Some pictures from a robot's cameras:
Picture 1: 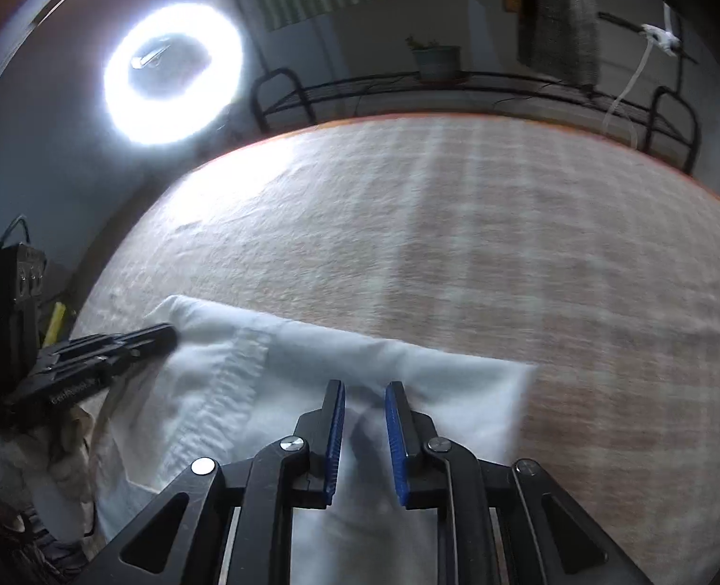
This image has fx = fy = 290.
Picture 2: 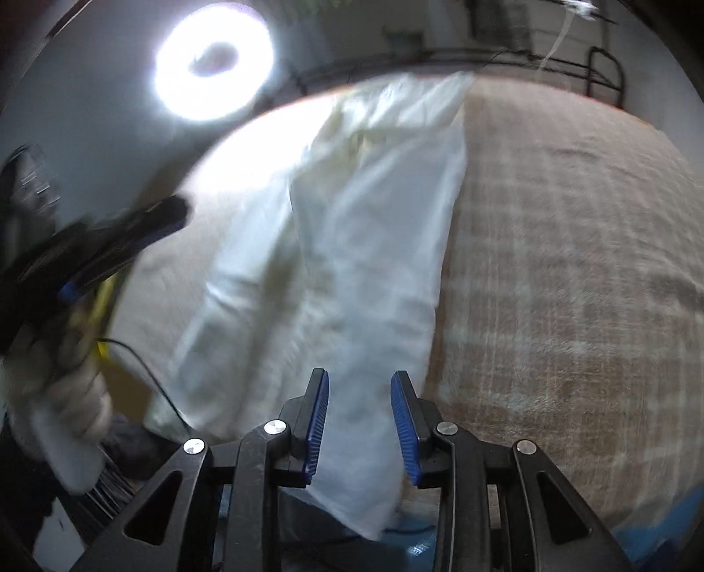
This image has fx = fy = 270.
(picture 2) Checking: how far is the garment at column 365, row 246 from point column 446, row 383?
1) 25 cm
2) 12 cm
2
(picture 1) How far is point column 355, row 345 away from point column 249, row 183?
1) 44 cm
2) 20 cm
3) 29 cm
3
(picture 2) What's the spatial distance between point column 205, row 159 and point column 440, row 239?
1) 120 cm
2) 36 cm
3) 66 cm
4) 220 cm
3
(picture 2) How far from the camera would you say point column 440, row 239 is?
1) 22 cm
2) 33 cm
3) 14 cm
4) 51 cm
1
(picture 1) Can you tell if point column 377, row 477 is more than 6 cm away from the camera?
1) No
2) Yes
2
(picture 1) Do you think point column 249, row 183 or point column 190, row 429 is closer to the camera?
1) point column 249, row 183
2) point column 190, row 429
2
